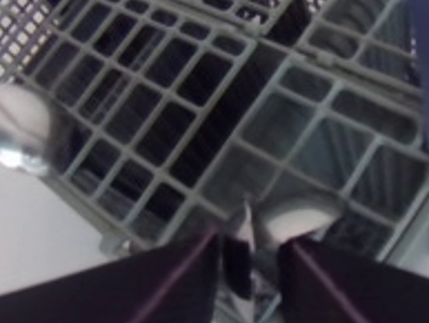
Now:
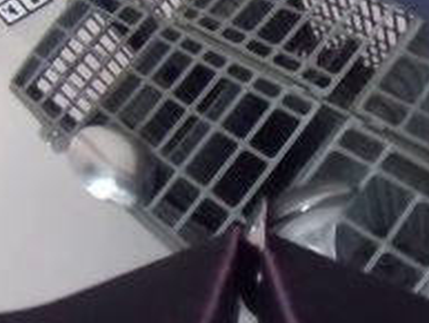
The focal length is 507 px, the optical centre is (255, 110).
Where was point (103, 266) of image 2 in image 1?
[40, 258]
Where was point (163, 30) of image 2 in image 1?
out of view
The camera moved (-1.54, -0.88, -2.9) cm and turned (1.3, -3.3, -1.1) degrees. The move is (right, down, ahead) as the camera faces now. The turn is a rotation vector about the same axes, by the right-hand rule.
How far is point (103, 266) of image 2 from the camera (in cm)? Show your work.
Same point in image 1: (40, 258)
Lens distortion: too large to triangulate
Estimated depth ≈ 30.9 cm
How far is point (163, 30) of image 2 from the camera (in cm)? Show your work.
Same point in image 1: out of view, so can't triangulate
Estimated depth ≈ 22.3 cm
